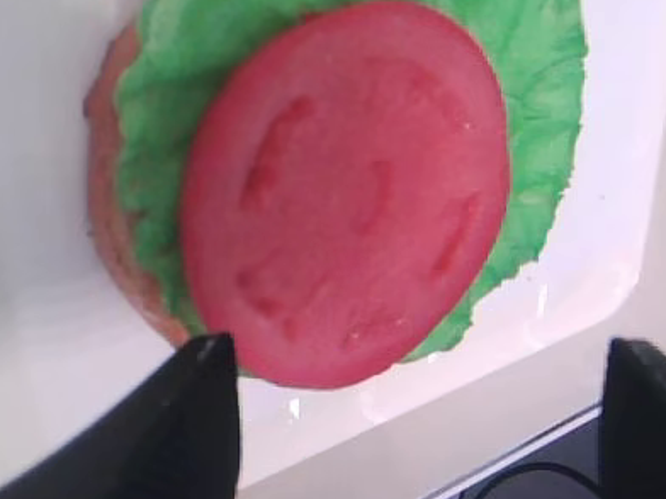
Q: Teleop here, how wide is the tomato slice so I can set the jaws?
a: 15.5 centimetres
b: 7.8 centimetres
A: b
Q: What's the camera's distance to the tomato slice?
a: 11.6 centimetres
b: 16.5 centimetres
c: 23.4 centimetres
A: b
